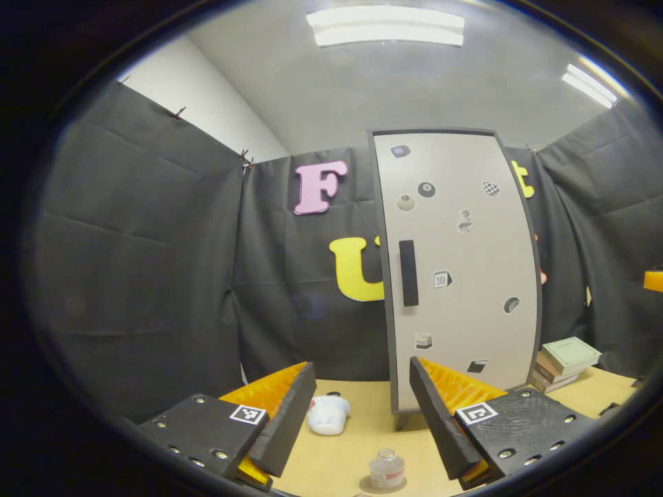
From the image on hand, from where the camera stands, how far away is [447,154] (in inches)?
18.28

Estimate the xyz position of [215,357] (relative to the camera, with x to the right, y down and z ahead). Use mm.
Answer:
(-566, 566, 811)

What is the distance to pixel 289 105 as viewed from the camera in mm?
2055

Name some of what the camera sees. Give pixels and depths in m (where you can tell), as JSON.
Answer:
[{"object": "small clear bottle", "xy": [386, 470]}, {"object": "tall grey cabinet", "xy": [466, 275], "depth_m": 0.397}]

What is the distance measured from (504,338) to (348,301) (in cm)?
70.7

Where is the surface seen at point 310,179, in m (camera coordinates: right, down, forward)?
(-0.128, -0.442, 1.201)

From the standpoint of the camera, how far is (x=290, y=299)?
3.389ft

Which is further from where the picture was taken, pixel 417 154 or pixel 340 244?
pixel 340 244

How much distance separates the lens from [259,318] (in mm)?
1034

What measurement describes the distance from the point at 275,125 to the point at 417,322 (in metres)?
3.000

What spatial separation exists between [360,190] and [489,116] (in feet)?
7.170

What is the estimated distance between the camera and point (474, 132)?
0.441 m

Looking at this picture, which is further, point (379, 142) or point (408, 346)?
point (379, 142)

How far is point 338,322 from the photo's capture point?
96.2 cm

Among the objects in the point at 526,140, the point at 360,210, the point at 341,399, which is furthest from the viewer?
the point at 526,140

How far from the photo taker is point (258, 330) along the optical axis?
1.022m

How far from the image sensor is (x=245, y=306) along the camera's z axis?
105.4 cm

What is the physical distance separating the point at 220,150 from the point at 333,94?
159.1cm
